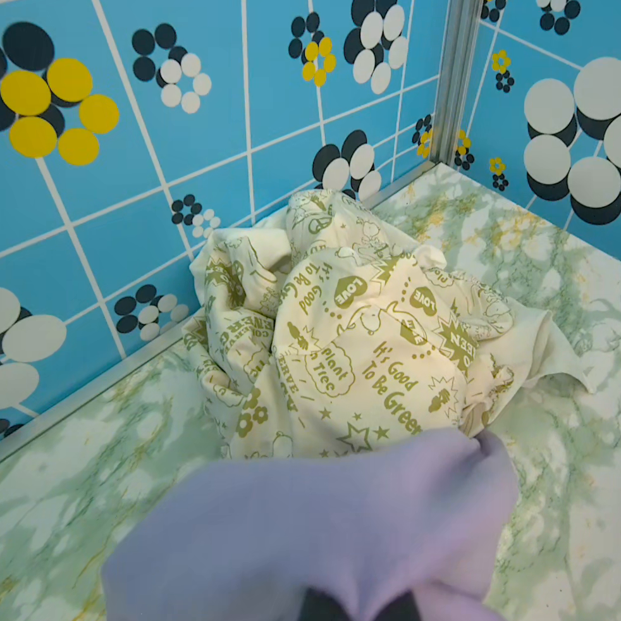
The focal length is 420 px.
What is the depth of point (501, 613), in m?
0.357
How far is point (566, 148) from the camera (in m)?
0.659
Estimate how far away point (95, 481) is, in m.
0.422
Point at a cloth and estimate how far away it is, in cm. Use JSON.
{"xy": [348, 346], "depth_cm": 34.8}
